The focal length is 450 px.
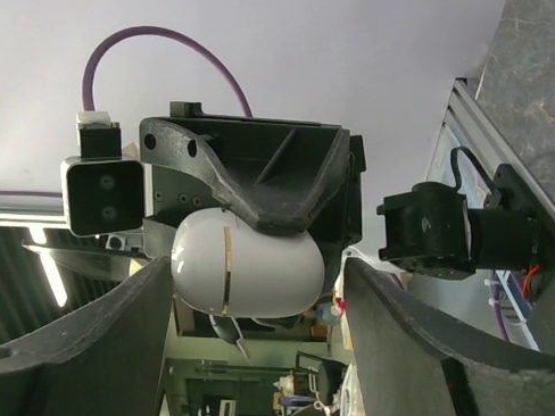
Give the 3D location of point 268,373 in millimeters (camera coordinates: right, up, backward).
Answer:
(-85, -1615, -4353)

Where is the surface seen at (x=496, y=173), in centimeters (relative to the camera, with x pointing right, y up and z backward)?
(25.6, 4.1, -52.4)

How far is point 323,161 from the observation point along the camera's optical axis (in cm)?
16.7

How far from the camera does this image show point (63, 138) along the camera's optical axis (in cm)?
74.4

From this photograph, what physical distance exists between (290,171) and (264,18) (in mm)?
517

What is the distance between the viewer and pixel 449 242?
412mm

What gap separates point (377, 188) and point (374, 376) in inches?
28.50

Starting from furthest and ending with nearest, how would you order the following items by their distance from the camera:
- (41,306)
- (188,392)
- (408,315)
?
(188,392), (41,306), (408,315)

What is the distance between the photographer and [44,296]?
133.97 inches

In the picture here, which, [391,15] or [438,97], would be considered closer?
[391,15]

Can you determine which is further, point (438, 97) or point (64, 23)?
point (438, 97)

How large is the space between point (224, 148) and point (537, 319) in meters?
0.391

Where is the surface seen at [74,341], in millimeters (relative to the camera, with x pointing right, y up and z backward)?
(-36, -24, -78)

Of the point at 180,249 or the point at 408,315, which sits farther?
the point at 180,249

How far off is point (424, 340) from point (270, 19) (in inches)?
24.56

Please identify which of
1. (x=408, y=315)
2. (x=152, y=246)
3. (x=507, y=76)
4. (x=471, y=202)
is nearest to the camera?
(x=408, y=315)

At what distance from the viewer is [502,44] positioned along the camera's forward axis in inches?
21.34

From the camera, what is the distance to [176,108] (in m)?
0.223

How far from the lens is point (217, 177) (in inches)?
6.40

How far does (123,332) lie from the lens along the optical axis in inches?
3.64

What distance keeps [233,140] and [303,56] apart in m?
0.501

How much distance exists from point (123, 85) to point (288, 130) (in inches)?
22.41

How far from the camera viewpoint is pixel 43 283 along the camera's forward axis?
3.369 m
